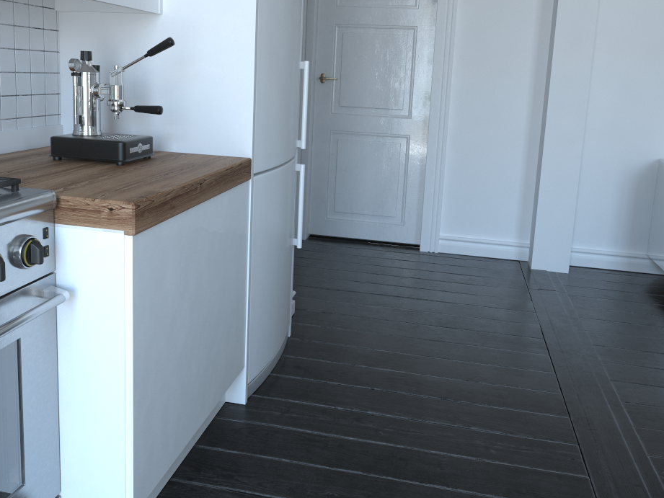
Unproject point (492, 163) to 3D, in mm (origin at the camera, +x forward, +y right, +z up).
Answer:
(4118, 1045, 555)

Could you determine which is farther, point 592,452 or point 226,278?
point 592,452

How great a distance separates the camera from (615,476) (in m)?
2.01

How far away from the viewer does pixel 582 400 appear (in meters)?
2.46

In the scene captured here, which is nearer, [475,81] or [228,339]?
[228,339]

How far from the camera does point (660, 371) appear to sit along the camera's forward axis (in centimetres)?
274

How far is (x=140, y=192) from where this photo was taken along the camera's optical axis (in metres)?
1.44

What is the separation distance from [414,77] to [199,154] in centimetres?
240

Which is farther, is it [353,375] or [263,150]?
[353,375]

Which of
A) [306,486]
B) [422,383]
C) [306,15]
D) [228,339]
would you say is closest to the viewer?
[306,486]

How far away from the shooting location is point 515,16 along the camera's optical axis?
12.6ft

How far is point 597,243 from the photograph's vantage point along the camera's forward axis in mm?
4122

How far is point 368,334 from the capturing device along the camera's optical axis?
2.96 m

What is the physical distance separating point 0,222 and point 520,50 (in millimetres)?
3478

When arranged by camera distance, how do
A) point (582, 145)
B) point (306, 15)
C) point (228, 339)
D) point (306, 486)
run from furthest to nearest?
1. point (306, 15)
2. point (582, 145)
3. point (228, 339)
4. point (306, 486)

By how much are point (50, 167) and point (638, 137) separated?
3.49m

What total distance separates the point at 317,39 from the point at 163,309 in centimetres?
307

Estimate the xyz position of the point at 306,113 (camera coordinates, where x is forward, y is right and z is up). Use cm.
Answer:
(257, -11, 56)

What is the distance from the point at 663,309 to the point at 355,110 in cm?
219

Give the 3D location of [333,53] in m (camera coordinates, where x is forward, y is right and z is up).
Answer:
(4.18, 0.01, 1.32)

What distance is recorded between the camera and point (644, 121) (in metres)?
3.87

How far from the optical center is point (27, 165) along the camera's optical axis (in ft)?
5.64

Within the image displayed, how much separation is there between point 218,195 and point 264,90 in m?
0.48
